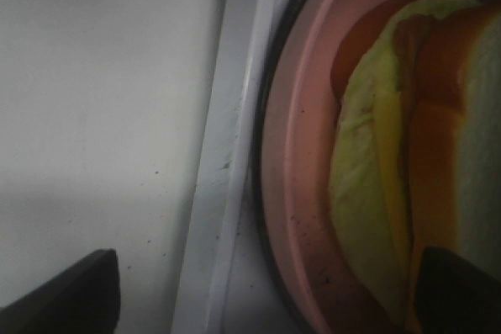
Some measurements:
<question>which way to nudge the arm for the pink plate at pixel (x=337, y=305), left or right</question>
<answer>right</answer>
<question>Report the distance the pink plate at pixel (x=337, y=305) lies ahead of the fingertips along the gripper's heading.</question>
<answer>roughly 5.8 cm</answer>
